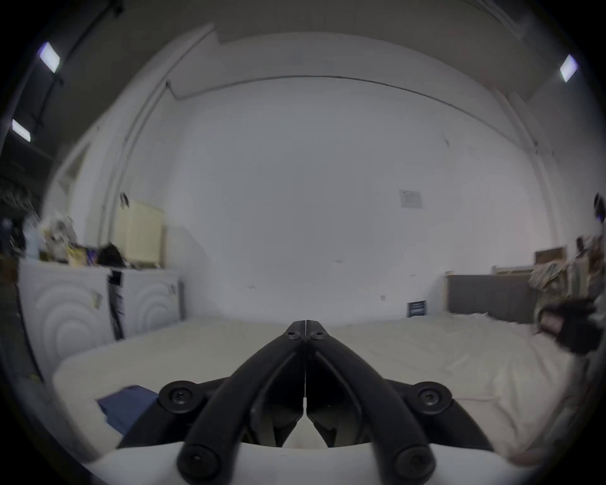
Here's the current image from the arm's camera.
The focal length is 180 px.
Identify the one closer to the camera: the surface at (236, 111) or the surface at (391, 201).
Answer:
Comparing the surface at (236, 111) with the surface at (391, 201), the nearer to the camera is the surface at (391, 201).
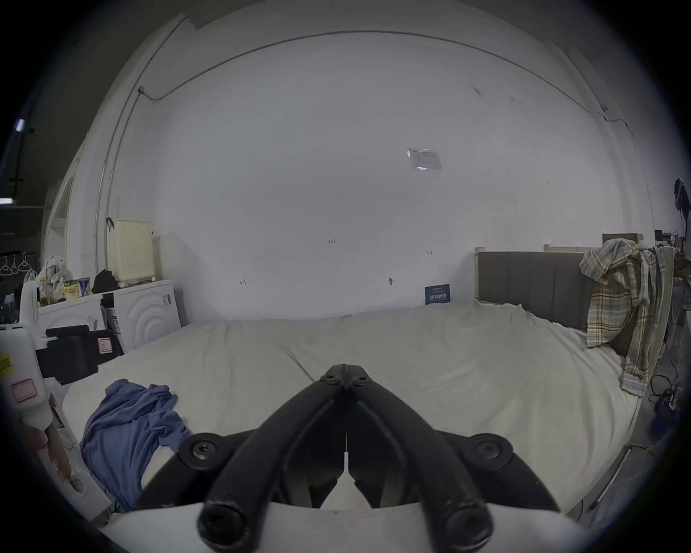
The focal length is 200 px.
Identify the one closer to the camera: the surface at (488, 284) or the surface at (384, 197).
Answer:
Comparing the surface at (488, 284) with the surface at (384, 197), the nearer to the camera is the surface at (488, 284).
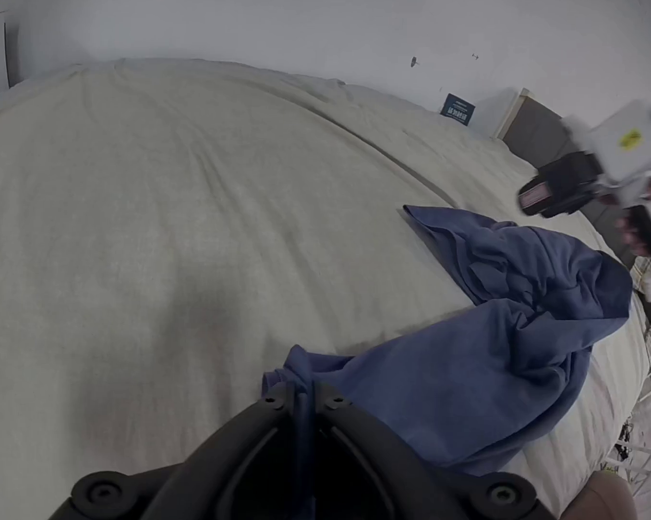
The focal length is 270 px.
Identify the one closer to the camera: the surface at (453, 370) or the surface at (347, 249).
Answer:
Comparing the surface at (453, 370) with the surface at (347, 249), the nearer to the camera is the surface at (453, 370).
